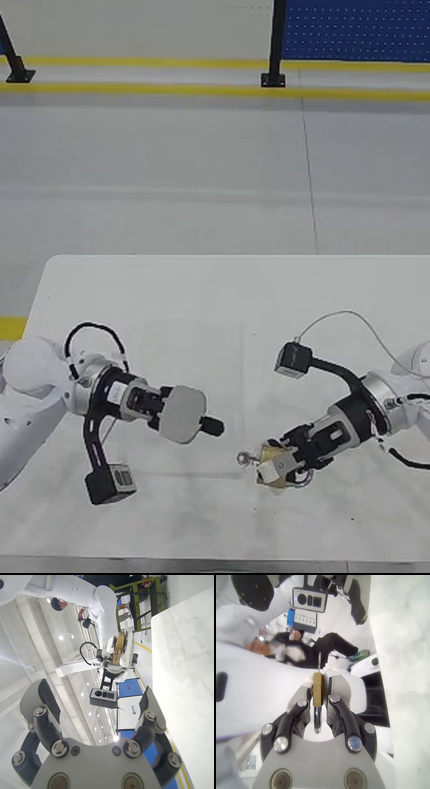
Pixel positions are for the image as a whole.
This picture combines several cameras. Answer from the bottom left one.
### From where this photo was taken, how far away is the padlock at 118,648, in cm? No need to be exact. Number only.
15

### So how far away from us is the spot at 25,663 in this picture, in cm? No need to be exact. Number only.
315

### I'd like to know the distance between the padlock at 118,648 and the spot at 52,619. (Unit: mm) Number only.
5108

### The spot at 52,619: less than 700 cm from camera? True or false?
true

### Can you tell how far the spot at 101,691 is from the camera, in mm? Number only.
237

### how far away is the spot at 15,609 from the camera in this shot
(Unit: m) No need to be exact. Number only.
2.75

